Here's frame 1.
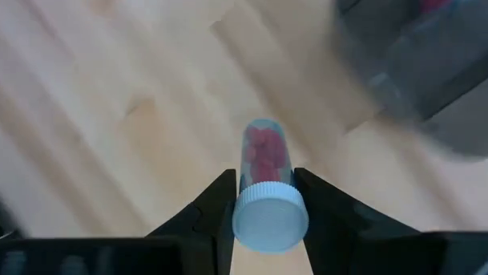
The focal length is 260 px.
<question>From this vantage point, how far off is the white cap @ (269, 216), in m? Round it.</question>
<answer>The camera is 0.08 m from the white cap @ (269, 216).</answer>
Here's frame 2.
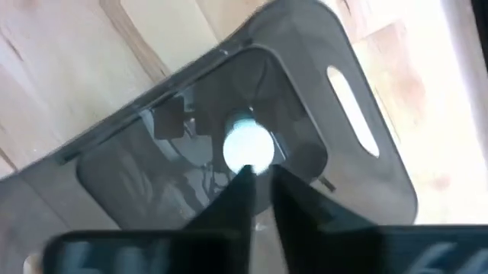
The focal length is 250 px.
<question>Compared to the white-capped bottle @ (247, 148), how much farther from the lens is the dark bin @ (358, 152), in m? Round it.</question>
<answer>Depth difference is 0.08 m.</answer>
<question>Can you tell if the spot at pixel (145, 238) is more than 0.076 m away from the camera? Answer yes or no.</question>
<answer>no</answer>
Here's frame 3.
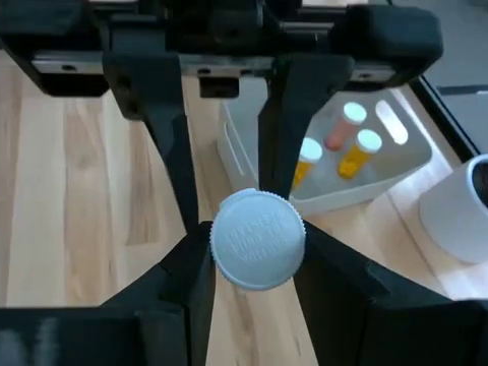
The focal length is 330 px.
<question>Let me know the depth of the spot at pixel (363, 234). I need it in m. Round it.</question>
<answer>The spot at pixel (363, 234) sits about 0.36 m away.</answer>
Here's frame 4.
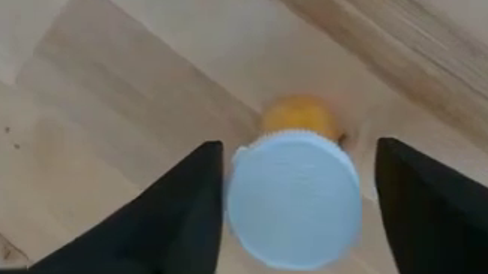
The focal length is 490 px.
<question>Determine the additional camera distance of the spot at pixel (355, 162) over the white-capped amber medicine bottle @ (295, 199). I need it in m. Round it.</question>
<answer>The gap is 0.06 m.</answer>
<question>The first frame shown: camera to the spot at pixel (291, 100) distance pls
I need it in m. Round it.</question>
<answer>I'd estimate 0.24 m.</answer>
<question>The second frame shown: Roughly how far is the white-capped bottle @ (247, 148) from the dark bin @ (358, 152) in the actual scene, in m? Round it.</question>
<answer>They're about 0.13 m apart.</answer>
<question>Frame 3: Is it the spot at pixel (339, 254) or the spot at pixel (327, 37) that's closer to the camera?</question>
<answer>It looks like the spot at pixel (339, 254) is nearer.</answer>
